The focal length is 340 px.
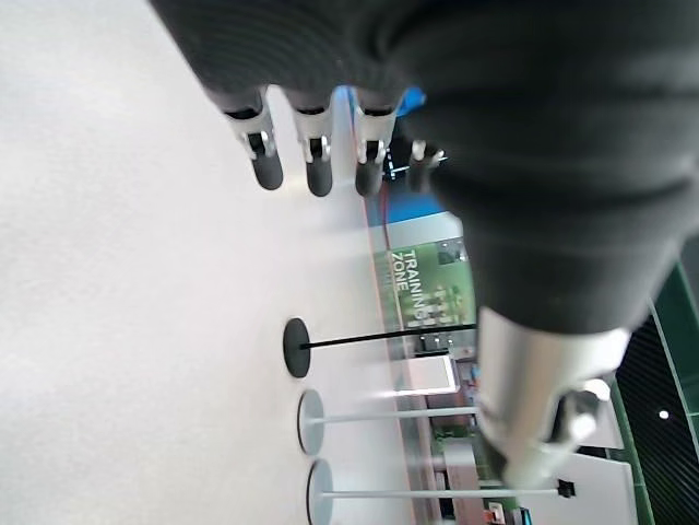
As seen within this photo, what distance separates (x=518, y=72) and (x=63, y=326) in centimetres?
73.1

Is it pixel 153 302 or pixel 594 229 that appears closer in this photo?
pixel 594 229

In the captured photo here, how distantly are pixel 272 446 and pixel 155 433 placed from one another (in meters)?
0.495

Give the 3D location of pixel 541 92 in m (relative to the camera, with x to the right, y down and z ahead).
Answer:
(0.035, -0.036, 0.065)

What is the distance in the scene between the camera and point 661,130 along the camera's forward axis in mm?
63

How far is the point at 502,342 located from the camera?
10.1cm

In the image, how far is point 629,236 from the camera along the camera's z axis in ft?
0.239

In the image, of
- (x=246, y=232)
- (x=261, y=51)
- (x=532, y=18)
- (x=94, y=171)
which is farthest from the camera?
(x=246, y=232)

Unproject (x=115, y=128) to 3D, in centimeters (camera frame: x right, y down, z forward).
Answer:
(-52.3, -33.3, 74.7)

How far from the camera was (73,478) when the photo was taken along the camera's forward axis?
1.758ft

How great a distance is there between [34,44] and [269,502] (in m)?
1.217

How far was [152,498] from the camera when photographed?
660 millimetres

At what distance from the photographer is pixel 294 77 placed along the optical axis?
104 millimetres

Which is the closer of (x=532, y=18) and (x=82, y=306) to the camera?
(x=532, y=18)

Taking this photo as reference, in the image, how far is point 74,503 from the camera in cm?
52.9

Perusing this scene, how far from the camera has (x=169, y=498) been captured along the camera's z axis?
0.699 metres

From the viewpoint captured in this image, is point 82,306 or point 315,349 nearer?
point 82,306

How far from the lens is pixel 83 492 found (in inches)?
21.42

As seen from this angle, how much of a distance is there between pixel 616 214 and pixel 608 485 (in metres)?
1.482

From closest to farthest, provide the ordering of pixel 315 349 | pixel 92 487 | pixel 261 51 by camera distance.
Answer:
1. pixel 261 51
2. pixel 92 487
3. pixel 315 349

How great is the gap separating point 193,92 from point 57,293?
0.771m

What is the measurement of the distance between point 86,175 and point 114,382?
1.309 feet

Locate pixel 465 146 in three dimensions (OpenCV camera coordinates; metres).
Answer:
(0.025, -0.032, 0.079)
